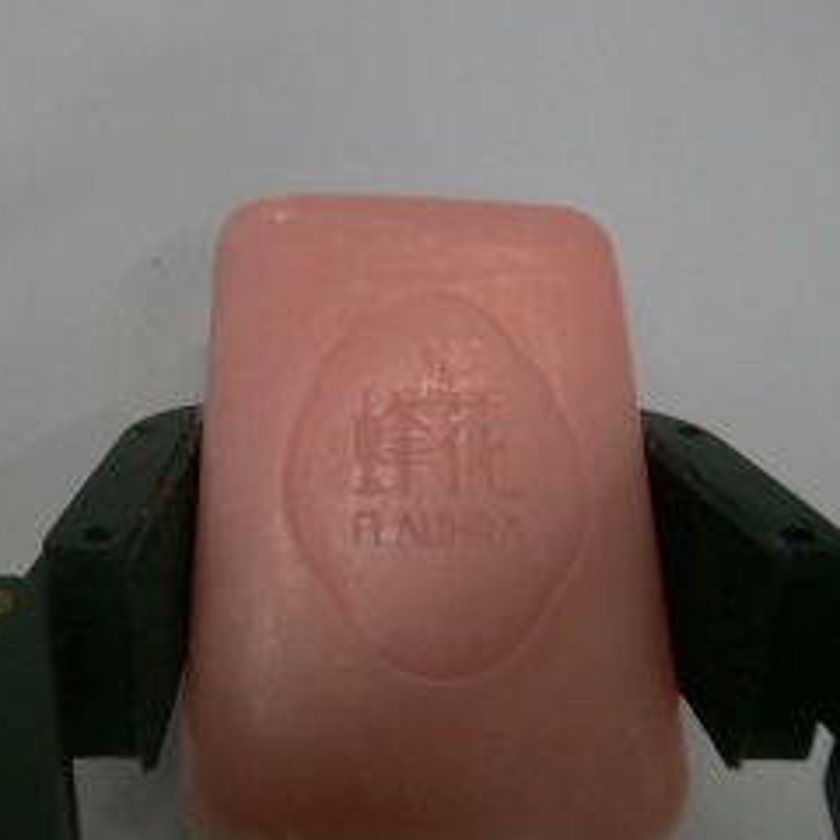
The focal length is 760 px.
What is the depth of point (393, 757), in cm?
6.8
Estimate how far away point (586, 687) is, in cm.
7.0
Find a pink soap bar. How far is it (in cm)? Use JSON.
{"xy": [428, 677], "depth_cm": 6.8}
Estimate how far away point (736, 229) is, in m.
0.131
